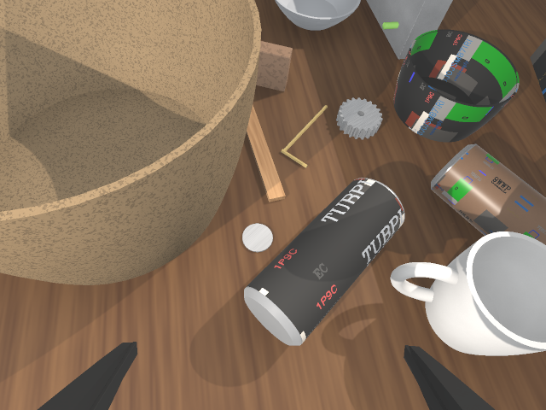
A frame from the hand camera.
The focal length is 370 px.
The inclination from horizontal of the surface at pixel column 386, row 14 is 90 degrees.
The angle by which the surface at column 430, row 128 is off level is 79 degrees.
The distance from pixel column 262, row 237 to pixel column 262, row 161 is 8cm.
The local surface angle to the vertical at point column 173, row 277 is 90 degrees.
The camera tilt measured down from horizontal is 60 degrees.
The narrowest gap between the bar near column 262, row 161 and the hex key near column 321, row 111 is 1cm.
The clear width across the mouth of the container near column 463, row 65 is 10cm.
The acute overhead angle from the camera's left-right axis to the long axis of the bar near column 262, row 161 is 73 degrees.
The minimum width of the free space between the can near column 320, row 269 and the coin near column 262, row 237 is 2cm.
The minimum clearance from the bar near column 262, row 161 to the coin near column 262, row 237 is 2cm.
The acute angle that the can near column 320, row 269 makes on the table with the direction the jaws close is 48 degrees.
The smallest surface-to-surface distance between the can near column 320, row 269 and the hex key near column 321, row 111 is 5cm.
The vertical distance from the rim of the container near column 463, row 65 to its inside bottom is 5cm.
